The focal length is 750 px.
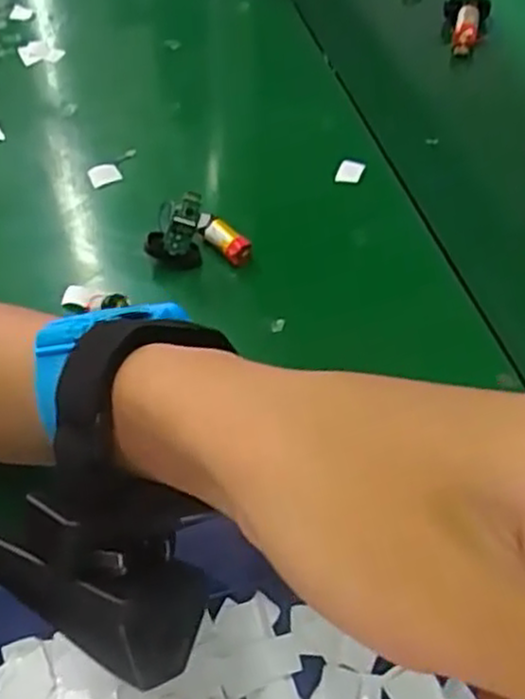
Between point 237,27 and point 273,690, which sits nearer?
point 273,690

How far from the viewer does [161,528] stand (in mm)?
211

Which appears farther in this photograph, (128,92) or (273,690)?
(128,92)

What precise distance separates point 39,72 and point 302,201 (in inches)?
9.72

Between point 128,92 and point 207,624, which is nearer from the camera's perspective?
point 207,624

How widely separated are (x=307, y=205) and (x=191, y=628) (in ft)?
1.080

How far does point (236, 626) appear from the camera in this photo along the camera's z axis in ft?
1.056

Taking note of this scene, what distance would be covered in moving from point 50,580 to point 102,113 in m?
0.394

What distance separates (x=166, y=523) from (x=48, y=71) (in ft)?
1.531

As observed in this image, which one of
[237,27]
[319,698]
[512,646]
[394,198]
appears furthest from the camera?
[237,27]

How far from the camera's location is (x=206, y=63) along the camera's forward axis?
0.578m

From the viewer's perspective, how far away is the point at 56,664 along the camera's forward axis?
310 millimetres

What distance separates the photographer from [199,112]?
21.12 inches

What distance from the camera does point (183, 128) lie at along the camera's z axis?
1.719 ft

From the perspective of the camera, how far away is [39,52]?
0.582 m

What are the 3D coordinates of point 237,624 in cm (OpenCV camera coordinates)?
(-1.1, 11.7, 32.2)

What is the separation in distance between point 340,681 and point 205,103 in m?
0.402

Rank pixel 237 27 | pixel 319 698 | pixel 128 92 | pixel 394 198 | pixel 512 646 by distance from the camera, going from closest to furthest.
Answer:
pixel 512 646 < pixel 319 698 < pixel 394 198 < pixel 128 92 < pixel 237 27

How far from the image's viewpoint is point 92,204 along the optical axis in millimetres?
482

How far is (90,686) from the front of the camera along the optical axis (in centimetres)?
30.7

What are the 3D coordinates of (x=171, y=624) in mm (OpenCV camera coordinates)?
(-24, 74, 201)

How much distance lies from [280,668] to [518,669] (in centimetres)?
20.3

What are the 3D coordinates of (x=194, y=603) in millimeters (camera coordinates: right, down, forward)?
(-19, 69, 203)
